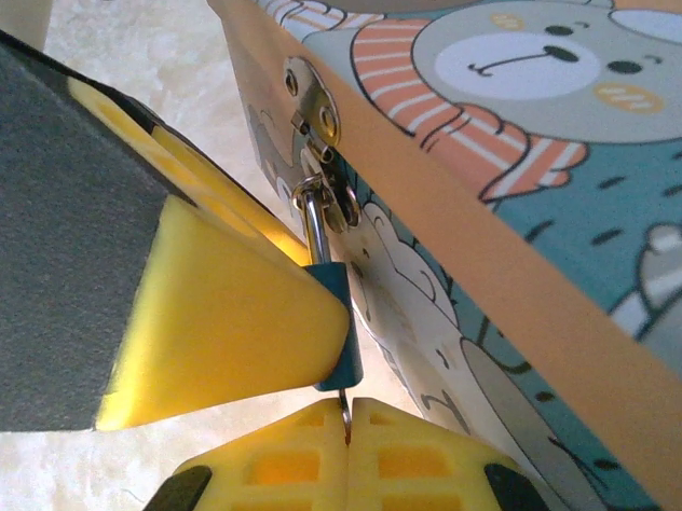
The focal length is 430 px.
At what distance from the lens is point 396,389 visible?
0.154m

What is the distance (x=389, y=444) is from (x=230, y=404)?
0.122 m

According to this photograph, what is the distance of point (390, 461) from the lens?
71 mm

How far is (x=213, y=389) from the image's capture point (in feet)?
0.213

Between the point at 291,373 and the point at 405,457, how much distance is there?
2.4cm

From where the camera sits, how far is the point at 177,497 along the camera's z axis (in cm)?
5.6

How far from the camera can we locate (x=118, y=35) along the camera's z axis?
37.6 centimetres

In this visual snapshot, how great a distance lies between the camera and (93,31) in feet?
1.313

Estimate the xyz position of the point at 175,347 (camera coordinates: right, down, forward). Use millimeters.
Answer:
(-23, 13, 59)

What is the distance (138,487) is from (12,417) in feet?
0.469

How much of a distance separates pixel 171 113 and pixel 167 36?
0.098 m

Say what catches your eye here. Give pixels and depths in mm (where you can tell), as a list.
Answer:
- small teal-and-silver padlock [351,360]: 85 mm
- hasp [309,99]
- cartoon box [514,159]
- thin metal key [345,413]: 82 mm

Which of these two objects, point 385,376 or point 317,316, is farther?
point 385,376

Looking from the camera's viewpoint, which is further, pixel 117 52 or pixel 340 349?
pixel 117 52

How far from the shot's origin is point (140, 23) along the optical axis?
370 millimetres

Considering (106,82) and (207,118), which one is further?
(106,82)

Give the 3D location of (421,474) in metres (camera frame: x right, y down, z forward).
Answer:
(0.014, 0.037, 0.072)

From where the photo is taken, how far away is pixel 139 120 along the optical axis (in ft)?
0.329
